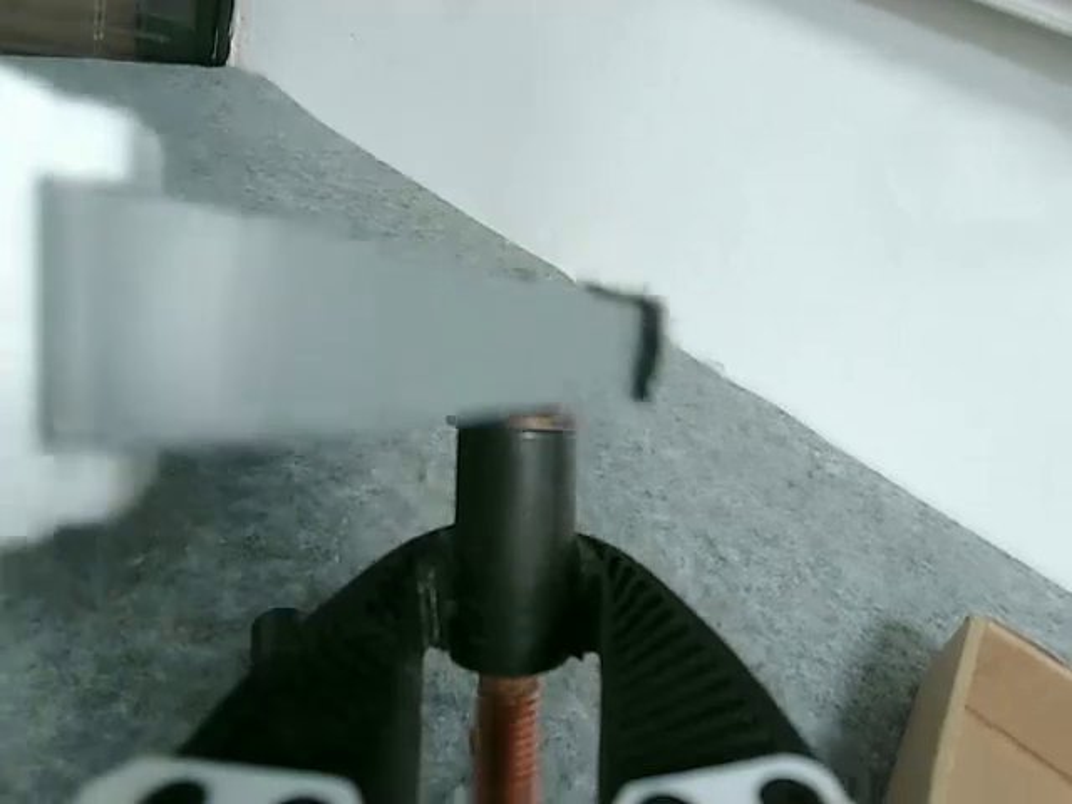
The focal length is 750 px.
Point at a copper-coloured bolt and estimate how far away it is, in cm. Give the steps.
Position in the image: (503, 727)
Endpoints: (473, 740), (538, 739)
Span in the image = sqrt((538 - 473)^2 + (740 - 739)^2) = 65 px
Real span: about 1.0 cm
Distance = focal length * real span / span in the image = 750 * 1.0 / 65 = 11.5 cm
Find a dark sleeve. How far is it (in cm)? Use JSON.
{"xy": [515, 505], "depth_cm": 11.4}
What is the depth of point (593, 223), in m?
0.524
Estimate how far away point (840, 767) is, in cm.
26.7
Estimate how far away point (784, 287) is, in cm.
46.1
